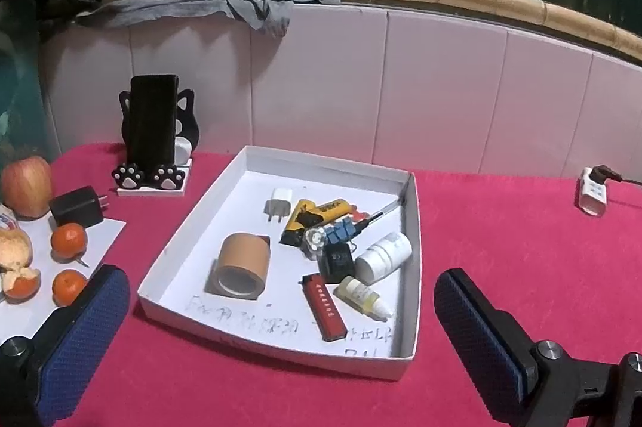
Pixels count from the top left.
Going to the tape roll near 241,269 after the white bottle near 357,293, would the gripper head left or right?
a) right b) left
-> b
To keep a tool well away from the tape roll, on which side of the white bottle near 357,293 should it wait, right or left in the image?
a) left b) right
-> b
